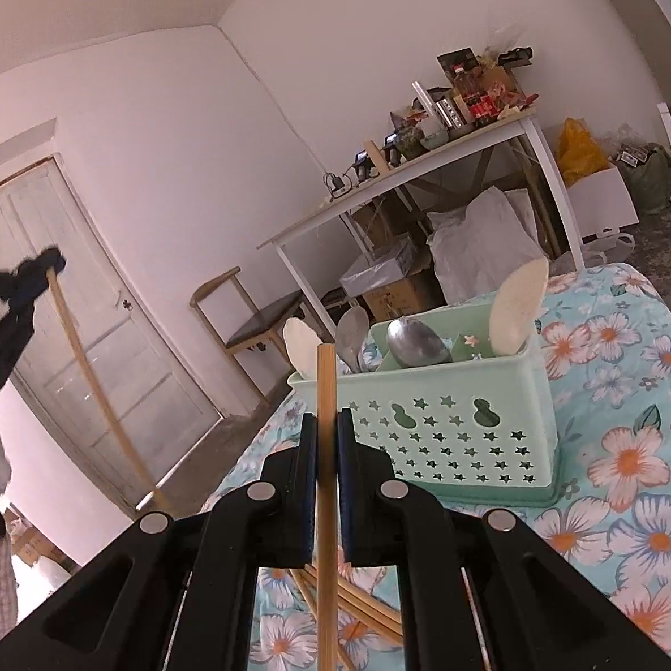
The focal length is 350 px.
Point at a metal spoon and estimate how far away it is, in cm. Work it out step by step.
Pixel: (413, 344)
Endpoints: (414, 319), (422, 366)
Size in pixels = sqrt((422 - 414)^2 + (366 - 319)^2) = 48 px
Physical size: about 2.7 cm
Distance from the camera = focal length * physical size / size in pixels = 350 * 2.7 / 48 = 19.7 cm
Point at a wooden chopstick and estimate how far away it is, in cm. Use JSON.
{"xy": [300, 584], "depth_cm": 23.4}
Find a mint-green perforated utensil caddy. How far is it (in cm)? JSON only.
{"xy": [470, 430], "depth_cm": 19.5}
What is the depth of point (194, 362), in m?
1.765
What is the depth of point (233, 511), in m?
0.069
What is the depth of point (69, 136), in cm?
133.4
